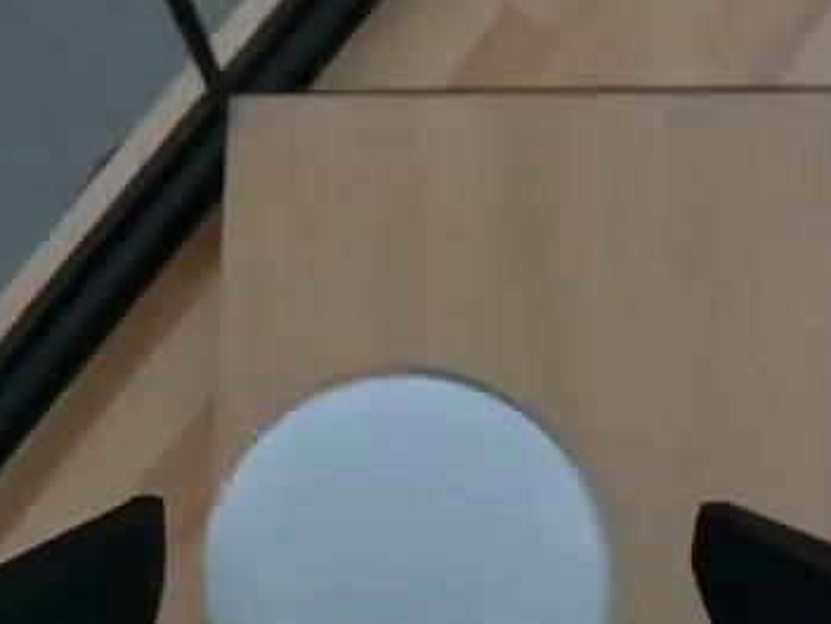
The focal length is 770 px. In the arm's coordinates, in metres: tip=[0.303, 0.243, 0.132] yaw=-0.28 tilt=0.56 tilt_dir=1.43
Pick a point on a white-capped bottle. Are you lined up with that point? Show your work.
White-capped bottle: at (407, 577)
Spot straight below the gripper: (447, 541)
Error right in the image ≈ -0.005 m
Error up in the image ≈ -0.006 m
Image right, in the arm's axes = (cos(yaw), sin(yaw)) = (cos(-0.28), sin(-0.28)) = (0.961, -0.276)
Image up, in the arm's axes = (-sin(yaw), cos(yaw)) = (0.276, 0.961)
Move = error right · image right + error up · image up = -0.005 · (0.961, -0.276) + (-0.006) · (0.276, 0.961) = (-0.006, -0.004) m
New position = tip + move = (0.303, 0.243) + (-0.006, -0.004) = (0.297, 0.239) m
Distance to move = √((-0.006)² + (-0.004)²) = 0.007 m
Lined up (within 0.02 m)? 0.007 < 0.02, so yes
